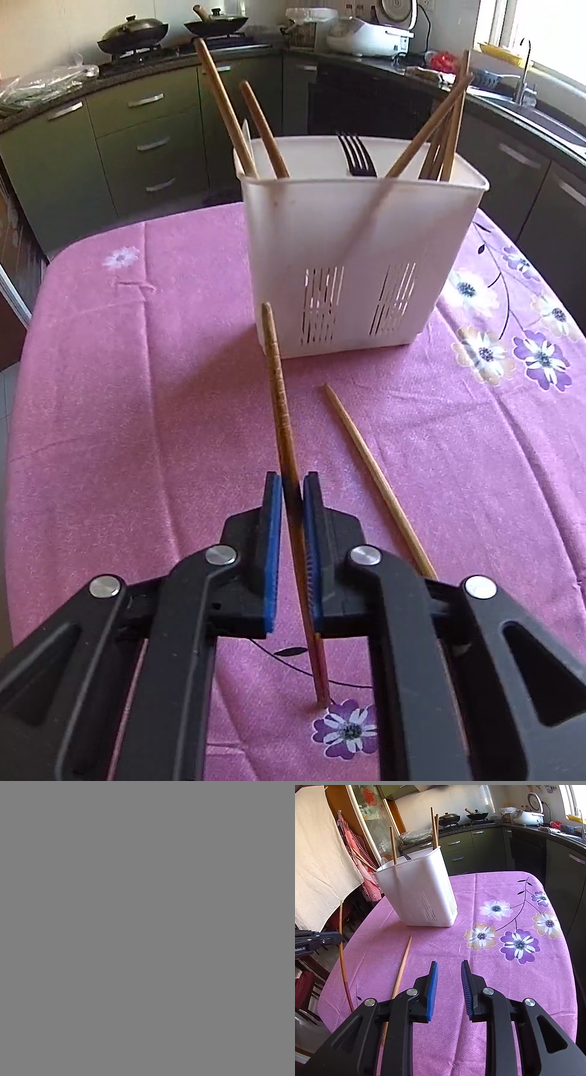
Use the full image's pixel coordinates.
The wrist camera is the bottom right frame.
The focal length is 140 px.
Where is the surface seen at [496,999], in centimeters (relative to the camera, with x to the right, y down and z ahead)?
(3.3, 4.1, 7.0)

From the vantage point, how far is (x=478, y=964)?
212 mm

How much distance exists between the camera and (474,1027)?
5.73 inches

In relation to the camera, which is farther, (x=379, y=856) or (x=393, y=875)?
(x=379, y=856)

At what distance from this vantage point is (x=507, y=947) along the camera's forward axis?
0.21m

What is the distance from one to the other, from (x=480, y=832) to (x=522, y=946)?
1658 millimetres

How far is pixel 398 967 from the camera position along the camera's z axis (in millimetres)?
261

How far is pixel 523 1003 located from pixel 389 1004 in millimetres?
82

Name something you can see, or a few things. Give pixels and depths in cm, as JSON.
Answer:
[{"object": "pale chopstick", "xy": [401, 966], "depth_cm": 25.4}]

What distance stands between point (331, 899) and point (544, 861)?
1.64 meters

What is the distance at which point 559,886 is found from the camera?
2.058 ft

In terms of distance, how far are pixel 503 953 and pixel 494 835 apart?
1.71m

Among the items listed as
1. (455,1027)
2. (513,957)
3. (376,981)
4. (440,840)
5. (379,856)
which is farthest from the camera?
(440,840)

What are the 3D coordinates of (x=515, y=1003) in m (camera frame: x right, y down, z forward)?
(0.048, 0.047, 0.070)

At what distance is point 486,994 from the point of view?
75 millimetres

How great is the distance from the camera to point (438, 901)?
0.804 feet

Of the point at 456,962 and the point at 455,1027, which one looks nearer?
the point at 455,1027

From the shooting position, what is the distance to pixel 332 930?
1.40 metres
